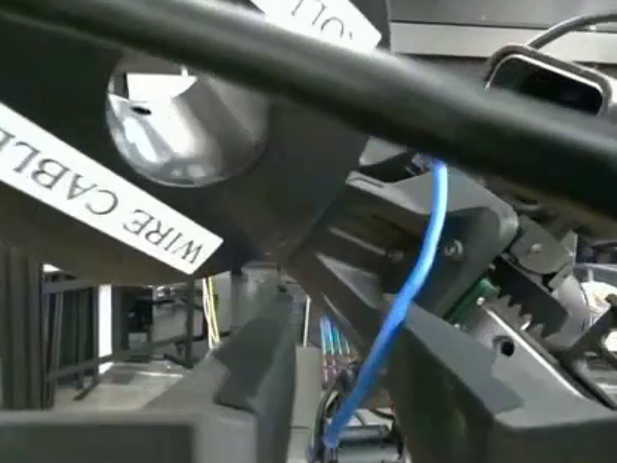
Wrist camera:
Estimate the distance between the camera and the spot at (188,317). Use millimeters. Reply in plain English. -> Judging by eye, the spot at (188,317) is 3423 mm from the camera.
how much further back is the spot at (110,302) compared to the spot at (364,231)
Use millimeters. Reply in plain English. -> Depth-wise, the spot at (110,302) exceeds the spot at (364,231) by 2983 mm.
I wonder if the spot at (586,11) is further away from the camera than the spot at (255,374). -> yes
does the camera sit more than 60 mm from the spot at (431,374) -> yes
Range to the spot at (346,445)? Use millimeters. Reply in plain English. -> Judging by eye, the spot at (346,445) is 477 mm from the camera.
